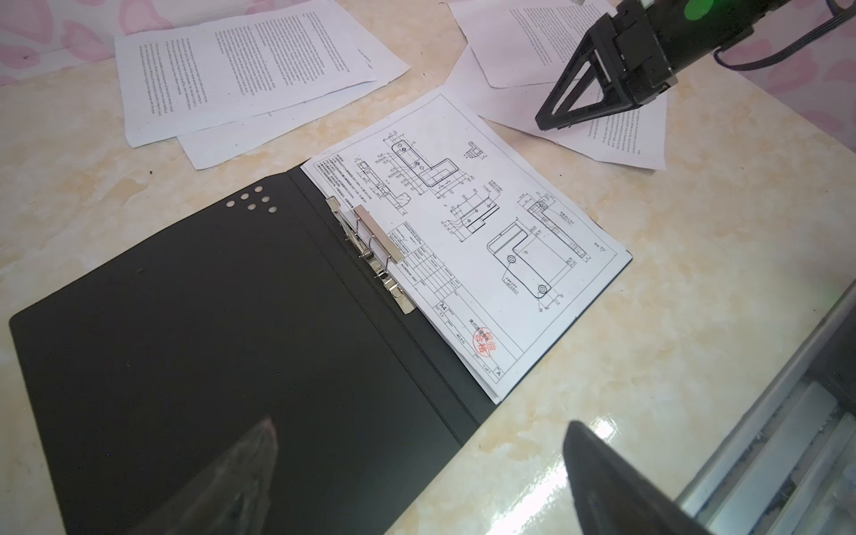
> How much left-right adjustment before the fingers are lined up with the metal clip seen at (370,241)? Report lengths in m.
0.041 to the left
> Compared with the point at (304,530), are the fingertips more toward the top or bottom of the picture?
Top
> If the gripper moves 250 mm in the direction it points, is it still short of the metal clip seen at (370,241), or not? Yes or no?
No
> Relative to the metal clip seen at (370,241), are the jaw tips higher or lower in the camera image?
Lower
